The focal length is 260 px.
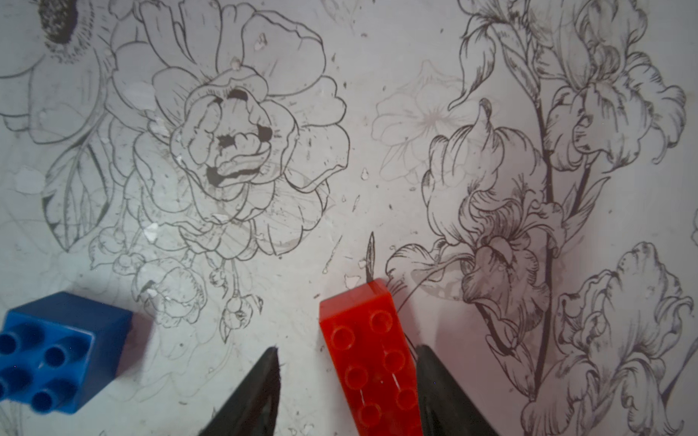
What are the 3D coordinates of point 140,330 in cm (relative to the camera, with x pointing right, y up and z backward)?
(-9.4, -4.8, -11.6)

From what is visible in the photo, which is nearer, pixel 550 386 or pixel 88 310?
pixel 88 310

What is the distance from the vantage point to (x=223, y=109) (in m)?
0.113

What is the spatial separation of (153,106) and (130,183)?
3.3 cm

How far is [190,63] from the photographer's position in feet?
0.362

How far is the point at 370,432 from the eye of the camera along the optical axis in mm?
108

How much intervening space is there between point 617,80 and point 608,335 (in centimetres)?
12.6

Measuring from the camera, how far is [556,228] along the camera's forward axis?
0.434 feet

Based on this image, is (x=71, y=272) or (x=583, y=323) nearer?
(x=71, y=272)

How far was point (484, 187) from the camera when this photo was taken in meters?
0.127

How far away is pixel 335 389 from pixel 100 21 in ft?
0.605

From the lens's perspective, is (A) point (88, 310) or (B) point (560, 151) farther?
(B) point (560, 151)

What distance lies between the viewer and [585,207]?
0.133 meters

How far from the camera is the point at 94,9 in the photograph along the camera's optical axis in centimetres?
10.5

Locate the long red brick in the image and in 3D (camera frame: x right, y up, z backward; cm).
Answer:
(369, 360), at (0.8, -5.5, -10.6)

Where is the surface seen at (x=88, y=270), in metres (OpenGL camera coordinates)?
(-0.114, -0.022, -0.112)

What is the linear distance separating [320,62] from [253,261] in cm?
9.0

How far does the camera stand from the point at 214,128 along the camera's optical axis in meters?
0.113
